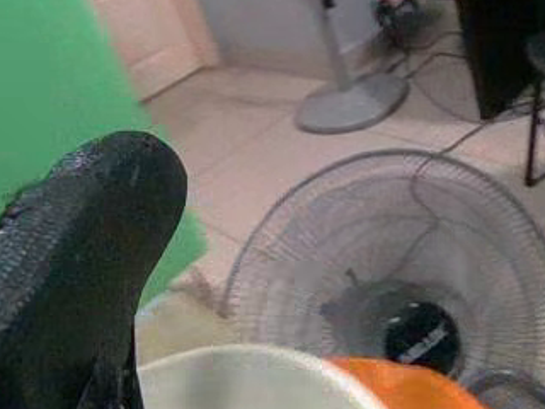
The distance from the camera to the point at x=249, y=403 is 28 cm.
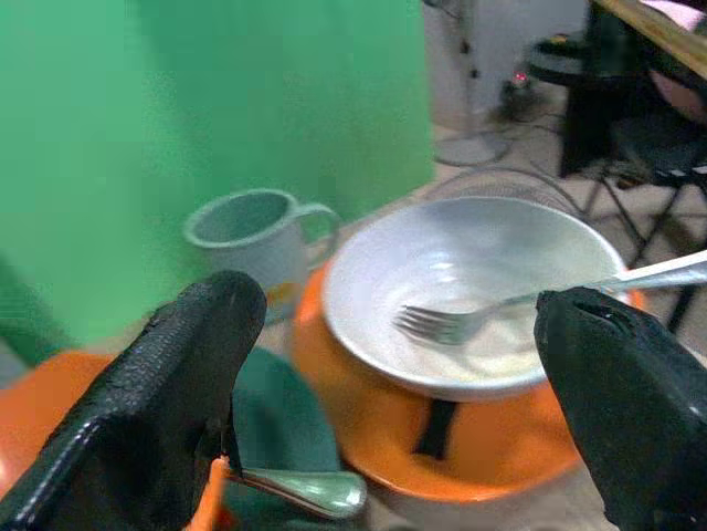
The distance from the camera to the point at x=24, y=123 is 29 cm.
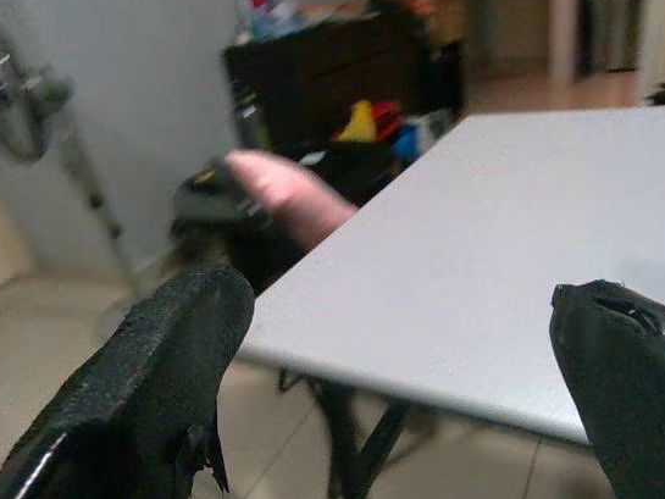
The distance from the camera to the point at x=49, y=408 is 6 cm.
